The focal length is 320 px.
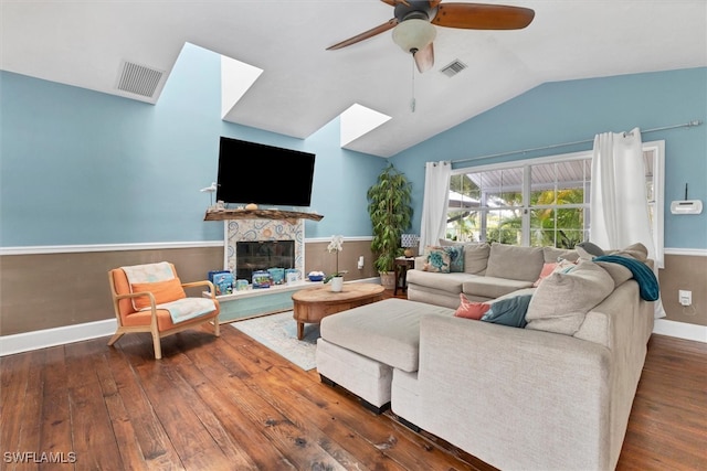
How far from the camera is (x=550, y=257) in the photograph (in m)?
3.72

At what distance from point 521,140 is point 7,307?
20.0 ft

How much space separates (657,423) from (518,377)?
133 centimetres

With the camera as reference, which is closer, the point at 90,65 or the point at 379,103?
the point at 90,65

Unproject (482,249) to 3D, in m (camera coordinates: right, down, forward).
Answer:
(1.78, 0.20, 4.43)

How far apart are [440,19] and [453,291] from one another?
2.85 metres

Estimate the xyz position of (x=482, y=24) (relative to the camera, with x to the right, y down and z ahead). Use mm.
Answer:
(881, -1444, 2195)

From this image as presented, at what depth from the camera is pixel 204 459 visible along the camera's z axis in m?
1.58

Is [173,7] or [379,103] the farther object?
[379,103]

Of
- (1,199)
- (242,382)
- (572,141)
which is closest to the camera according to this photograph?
(242,382)

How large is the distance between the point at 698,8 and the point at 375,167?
429 centimetres

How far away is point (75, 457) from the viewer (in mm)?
1596

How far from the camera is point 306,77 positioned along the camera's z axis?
360 centimetres

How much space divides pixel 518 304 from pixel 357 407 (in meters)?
1.19

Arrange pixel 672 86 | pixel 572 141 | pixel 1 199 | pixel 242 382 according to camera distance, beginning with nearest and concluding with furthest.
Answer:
pixel 242 382 < pixel 1 199 < pixel 672 86 < pixel 572 141

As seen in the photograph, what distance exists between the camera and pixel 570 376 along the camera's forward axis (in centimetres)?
123

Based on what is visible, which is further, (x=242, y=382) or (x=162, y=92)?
(x=162, y=92)

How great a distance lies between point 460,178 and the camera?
5.35 meters

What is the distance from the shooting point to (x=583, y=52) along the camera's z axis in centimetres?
336

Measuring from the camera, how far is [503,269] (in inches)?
160

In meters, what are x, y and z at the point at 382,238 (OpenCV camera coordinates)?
(0.52, 0.06, 5.73)

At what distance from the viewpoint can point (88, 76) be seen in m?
3.07

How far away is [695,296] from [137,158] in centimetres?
615
